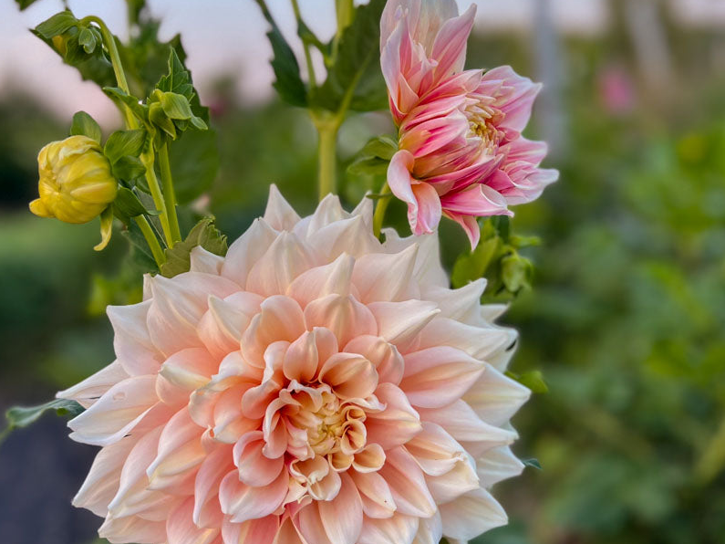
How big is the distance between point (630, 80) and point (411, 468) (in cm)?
547

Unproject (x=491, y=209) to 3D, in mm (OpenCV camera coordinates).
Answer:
(72, -34, 444)

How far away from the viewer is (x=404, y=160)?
0.45 metres

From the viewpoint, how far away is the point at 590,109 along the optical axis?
4.52m

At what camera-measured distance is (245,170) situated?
3.41 metres

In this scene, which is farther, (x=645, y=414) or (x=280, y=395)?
(x=645, y=414)

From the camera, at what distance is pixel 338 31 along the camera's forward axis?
577mm

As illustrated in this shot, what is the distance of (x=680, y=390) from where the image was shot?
5.79ft

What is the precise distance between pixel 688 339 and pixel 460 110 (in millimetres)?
1482

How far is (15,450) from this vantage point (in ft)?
11.6

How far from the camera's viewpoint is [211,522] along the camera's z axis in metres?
0.43

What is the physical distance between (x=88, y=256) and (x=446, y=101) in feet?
15.1

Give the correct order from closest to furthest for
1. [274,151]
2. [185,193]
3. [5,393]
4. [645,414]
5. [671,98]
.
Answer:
[185,193] < [645,414] < [274,151] < [5,393] < [671,98]

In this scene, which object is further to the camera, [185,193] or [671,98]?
[671,98]

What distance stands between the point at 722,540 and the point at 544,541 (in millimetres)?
465

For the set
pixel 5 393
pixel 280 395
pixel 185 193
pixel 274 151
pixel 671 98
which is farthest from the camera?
pixel 671 98

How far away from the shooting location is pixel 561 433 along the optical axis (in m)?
2.46

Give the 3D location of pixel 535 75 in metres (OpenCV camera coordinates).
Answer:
(0.76, -0.87, 3.57)

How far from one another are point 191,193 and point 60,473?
3.06 metres

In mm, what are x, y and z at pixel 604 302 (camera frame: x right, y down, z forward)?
(743, 94, 2455)

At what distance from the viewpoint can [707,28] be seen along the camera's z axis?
874 cm

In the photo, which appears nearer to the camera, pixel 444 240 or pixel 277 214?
pixel 277 214

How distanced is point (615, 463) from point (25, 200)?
831cm
